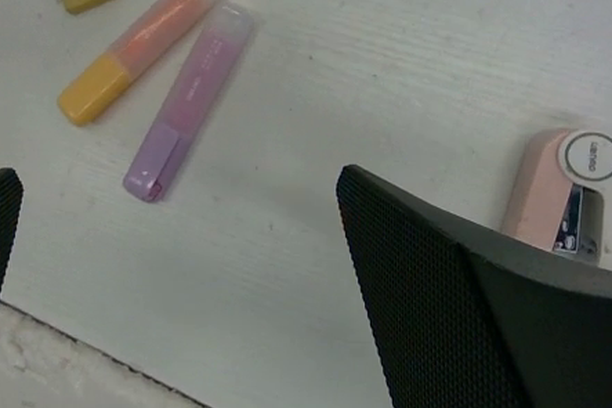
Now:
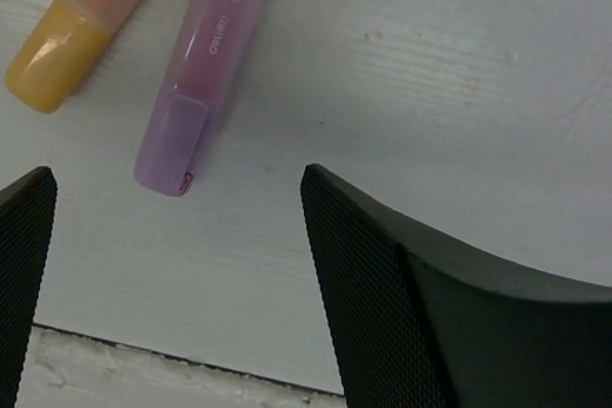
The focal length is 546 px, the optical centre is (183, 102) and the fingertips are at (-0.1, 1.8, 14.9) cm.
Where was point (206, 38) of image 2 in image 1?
[185, 89]
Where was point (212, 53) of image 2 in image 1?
[188, 99]
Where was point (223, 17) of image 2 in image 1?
[198, 77]
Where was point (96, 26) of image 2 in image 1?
[122, 73]
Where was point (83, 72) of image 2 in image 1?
[109, 102]
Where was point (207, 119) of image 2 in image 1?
[177, 144]
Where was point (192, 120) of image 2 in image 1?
[167, 143]
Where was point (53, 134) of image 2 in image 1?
[80, 142]
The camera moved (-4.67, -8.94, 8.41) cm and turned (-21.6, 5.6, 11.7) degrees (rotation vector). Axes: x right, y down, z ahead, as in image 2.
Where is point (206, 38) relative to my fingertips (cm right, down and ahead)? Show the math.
In image 1: (185, 89)
Lens distortion: small
With the camera's turn undone = (185, 89) rotated by (21.6, -5.6, -11.7) degrees = (104, -123)
Parallax in y = -123 - 38 = -161 px
Pixels from centre = -123 - 102 = -225 px
Depth = (focal length * move down - pixels from centre * move ahead) / parallax = (546 * (-8.94) - (-225) * 8.41) / (-161) = (-4881.24 - (-1892.25)) / (-161) = -2988.99 / (-161) = 18.6 cm
Right of the camera = (x - centre x) * depth / focal length = (206 - 183) * 18.6 / 546 = 0.8 cm
Down from the camera = (y - centre y) * depth / focal length = (38 - 102) * 18.6 / 546 = -2.2 cm
Offset = (right, down, depth) - fingertips = (0.8, -2.2, 18.6) - (-0.1, 1.8, 14.9) = (0.9, -4.0, 3.7) cm
Would closing now pinch that exact spot? no
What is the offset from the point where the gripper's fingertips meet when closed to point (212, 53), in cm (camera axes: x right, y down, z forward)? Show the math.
In image 1: (188, 99)
Lens distortion: small
With the camera's turn undone = (188, 99) rotated by (21.6, -5.6, -11.7) degrees = (109, -112)
Parallax in y = -112 - 53 = -165 px
Pixels from centre = -112 - 102 = -214 px
Depth = (focal length * move down - pixels from centre * move ahead) / parallax = (546 * (-8.94) - (-214) * 8.41) / (-165) = (-4881.24 - (-1799.74)) / (-165) = -3081.5 / (-165) = 18.7 cm
Right of the camera = (x - centre x) * depth / focal length = (212 - 183) * 18.7 / 546 = 1.0 cm
Down from the camera = (y - centre y) * depth / focal length = (53 - 102) * 18.7 / 546 = -1.7 cm
Offset = (right, down, depth) - fingertips = (1.0, -1.7, 18.7) - (-0.1, 1.8, 14.9) = (1.1, -3.5, 3.8) cm
Would closing now pinch that exact spot? no
